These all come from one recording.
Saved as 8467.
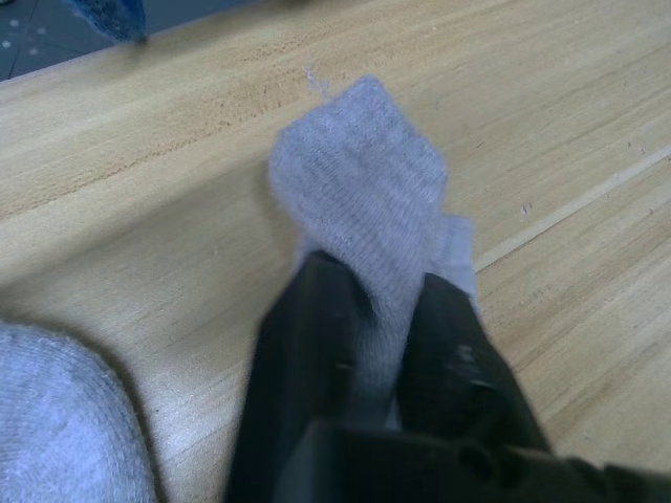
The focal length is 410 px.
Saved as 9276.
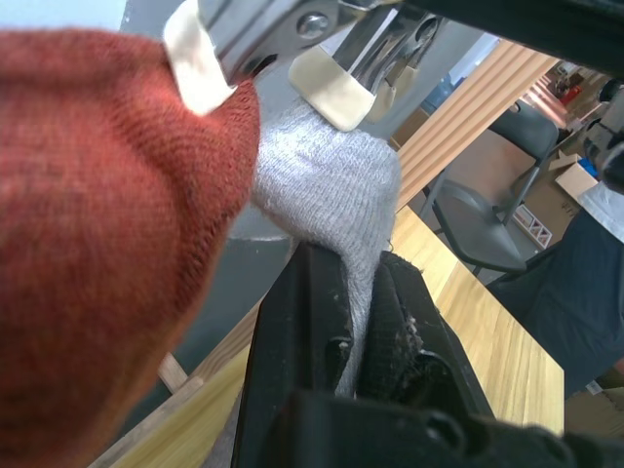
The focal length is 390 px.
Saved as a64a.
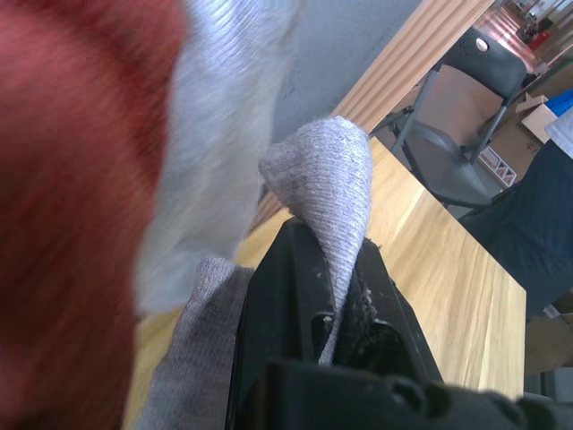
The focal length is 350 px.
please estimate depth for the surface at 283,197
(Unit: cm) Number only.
8.5
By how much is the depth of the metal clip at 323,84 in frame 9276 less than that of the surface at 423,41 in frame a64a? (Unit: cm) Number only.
20.6
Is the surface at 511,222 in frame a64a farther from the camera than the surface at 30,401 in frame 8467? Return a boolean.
true
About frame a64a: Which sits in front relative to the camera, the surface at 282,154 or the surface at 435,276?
surface at 282,154
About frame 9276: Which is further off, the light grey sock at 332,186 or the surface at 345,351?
light grey sock at 332,186
